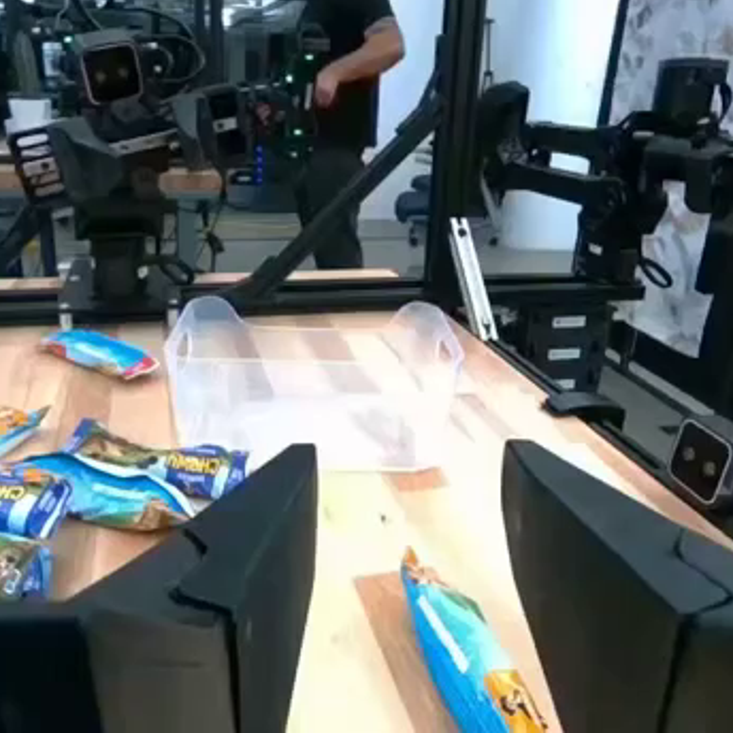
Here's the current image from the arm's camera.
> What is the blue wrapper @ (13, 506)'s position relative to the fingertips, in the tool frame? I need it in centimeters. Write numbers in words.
Left by nineteen centimetres, then down by fourteen centimetres, then forward by twenty-one centimetres.
